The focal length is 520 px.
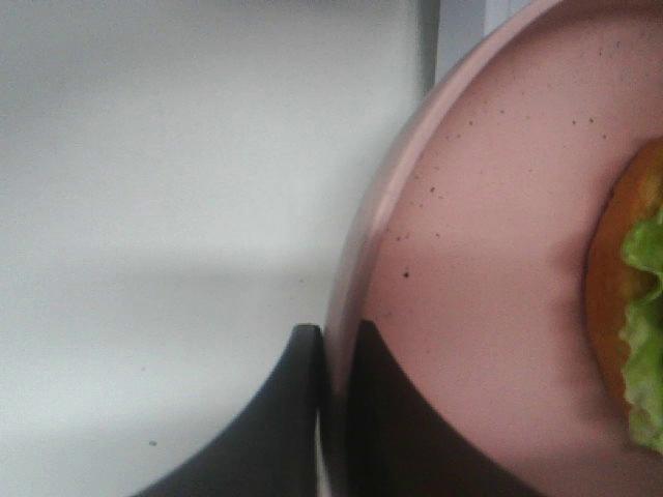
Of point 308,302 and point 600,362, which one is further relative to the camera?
point 308,302

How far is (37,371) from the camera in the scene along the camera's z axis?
16.1 centimetres

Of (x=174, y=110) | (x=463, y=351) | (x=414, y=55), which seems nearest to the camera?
(x=463, y=351)

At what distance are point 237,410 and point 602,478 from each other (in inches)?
4.69

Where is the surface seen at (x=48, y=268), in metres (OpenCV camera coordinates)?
(-0.087, 0.012, 0.160)

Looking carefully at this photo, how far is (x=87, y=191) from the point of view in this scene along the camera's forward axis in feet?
0.531

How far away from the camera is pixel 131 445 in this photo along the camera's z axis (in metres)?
0.171

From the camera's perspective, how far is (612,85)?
15.2cm

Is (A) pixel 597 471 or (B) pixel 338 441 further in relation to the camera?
(A) pixel 597 471

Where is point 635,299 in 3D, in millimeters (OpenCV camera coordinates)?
(84, 19, 145)

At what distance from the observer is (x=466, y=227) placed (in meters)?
0.141

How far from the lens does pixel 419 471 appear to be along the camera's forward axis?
0.212 feet

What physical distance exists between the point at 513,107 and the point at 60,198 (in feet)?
0.443

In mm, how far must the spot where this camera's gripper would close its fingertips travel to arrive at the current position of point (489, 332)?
53

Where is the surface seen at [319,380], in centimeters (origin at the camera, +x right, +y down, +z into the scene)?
(-0.2, 2.8, 9.8)

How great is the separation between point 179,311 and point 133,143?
5.6cm

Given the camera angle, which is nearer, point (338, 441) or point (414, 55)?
point (338, 441)

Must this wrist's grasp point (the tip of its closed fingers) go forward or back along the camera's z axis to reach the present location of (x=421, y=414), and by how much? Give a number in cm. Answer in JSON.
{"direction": "back", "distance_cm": 3.5}

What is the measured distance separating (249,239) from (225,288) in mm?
18

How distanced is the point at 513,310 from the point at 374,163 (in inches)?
2.81

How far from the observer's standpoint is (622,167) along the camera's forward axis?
158mm

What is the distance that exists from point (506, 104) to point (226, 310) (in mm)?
109

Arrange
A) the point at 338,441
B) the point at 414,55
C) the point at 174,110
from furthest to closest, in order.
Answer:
the point at 414,55
the point at 174,110
the point at 338,441

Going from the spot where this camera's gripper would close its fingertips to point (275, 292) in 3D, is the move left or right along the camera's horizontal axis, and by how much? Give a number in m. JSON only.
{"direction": "left", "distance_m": 0.025}

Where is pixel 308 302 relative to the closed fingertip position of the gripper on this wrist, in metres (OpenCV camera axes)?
(-0.013, -0.013, 0.069)

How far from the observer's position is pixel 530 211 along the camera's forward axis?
0.149m

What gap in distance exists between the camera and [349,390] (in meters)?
0.098
